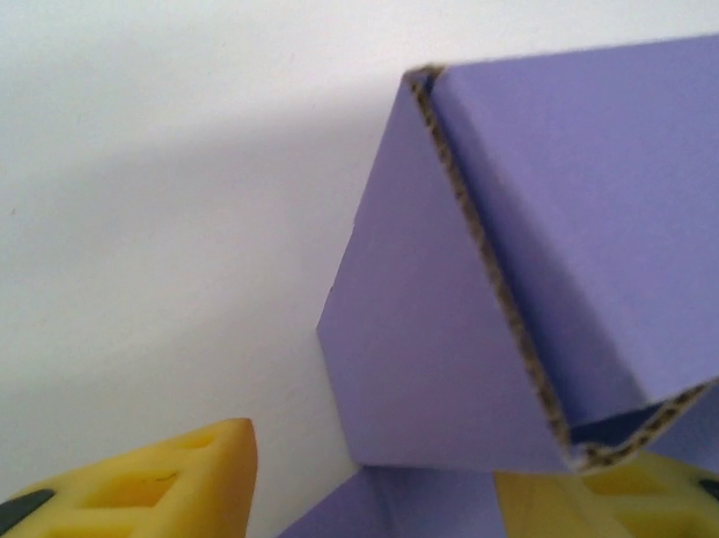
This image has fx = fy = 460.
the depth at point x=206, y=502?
around 6.8 centimeters
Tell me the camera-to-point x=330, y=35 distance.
around 18.2 centimeters
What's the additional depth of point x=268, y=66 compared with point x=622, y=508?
around 11.2 centimeters
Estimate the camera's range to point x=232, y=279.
around 13.9 centimeters
